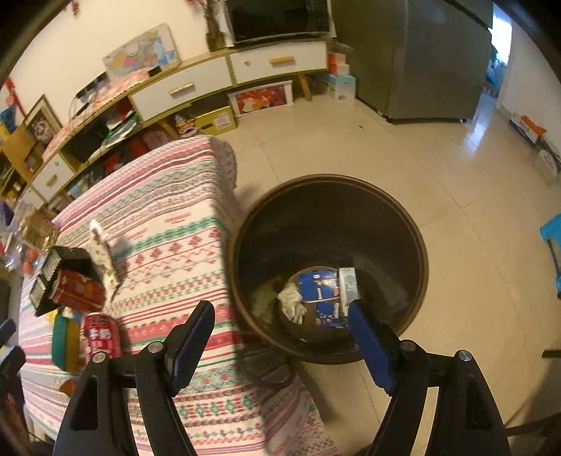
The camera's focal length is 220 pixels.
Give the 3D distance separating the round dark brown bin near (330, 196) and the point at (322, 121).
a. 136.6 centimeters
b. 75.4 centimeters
b. 75.4 centimeters
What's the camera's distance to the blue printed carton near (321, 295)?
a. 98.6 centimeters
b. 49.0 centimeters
b. 49.0 centimeters
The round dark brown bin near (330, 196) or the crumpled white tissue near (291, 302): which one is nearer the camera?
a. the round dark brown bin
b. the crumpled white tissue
a. the round dark brown bin
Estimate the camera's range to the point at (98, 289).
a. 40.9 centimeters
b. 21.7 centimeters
b. 21.7 centimeters
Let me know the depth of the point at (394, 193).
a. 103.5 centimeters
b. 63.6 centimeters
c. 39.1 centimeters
b. 63.6 centimeters
